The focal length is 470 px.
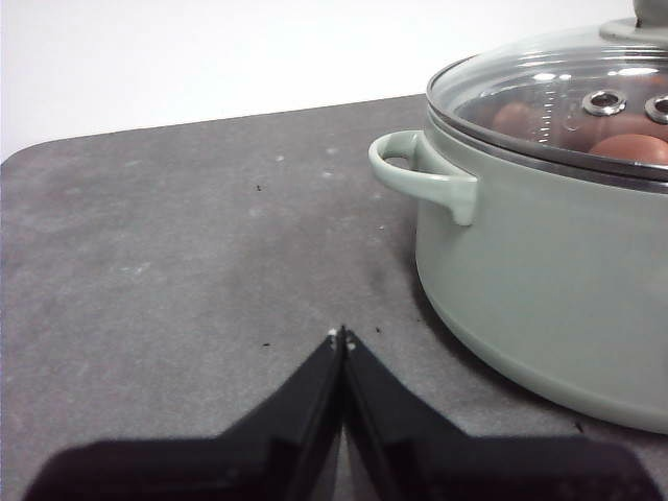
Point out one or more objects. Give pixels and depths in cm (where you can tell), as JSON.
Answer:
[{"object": "lid", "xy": [564, 99]}, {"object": "pot", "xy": [543, 271], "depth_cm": 20.6}]

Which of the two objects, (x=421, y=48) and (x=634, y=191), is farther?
(x=421, y=48)

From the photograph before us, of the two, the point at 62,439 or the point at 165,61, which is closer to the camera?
the point at 62,439

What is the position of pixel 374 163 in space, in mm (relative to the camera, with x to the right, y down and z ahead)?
(17, -46, 247)

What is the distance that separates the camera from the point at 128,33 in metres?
0.65

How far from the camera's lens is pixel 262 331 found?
12.44 inches

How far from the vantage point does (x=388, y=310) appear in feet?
1.06

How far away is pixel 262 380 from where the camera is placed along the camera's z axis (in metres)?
0.28

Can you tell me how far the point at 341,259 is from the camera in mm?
382

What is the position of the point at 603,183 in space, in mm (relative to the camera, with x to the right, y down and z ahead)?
(97, -25, 177)

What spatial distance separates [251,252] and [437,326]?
0.570ft

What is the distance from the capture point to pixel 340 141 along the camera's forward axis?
0.60 meters

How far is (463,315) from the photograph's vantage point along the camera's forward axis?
0.26m

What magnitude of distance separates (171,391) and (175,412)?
0.054 feet

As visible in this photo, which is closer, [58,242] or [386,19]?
[58,242]

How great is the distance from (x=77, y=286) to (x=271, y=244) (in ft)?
0.51

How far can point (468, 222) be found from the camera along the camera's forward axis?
0.23 metres

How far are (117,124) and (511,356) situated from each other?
677 mm
